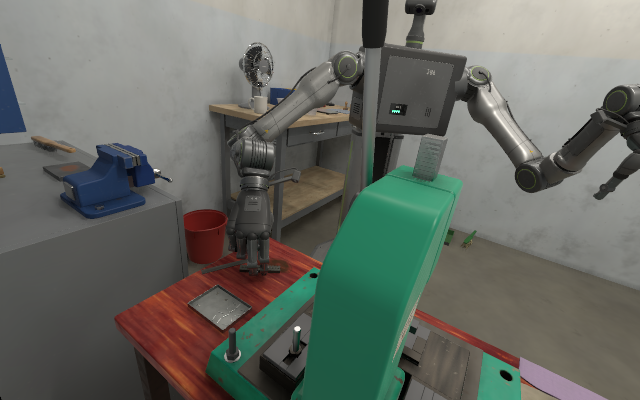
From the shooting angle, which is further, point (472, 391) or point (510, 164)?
point (510, 164)

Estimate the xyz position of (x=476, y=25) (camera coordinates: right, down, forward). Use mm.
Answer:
(1164, -1298, 2105)

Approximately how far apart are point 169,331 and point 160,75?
1.531 meters

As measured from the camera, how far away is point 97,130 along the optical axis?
4.555ft

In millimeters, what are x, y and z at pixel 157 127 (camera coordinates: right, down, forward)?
(-933, -416, 1624)

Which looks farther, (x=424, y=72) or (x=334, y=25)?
(x=334, y=25)

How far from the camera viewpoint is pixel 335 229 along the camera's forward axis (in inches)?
92.77

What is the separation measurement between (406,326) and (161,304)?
470mm

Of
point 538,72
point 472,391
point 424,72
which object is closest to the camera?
point 472,391

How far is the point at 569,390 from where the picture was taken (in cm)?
46.4

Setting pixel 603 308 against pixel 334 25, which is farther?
pixel 334 25

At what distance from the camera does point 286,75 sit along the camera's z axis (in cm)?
238.1

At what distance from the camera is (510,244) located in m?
2.393

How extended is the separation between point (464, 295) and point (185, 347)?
1756 mm

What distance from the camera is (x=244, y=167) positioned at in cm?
63.0

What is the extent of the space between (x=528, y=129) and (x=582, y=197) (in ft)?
2.029

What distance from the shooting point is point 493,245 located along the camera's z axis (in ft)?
7.881

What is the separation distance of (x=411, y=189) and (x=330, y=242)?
140.0cm

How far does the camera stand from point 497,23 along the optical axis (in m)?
2.037

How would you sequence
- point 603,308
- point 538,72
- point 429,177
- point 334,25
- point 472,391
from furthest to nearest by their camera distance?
point 334,25
point 538,72
point 603,308
point 472,391
point 429,177

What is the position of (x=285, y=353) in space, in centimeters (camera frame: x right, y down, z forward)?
(-4.7, 20.7, 38.2)

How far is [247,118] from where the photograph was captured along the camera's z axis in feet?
5.563

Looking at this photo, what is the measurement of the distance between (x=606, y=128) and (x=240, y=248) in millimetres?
922
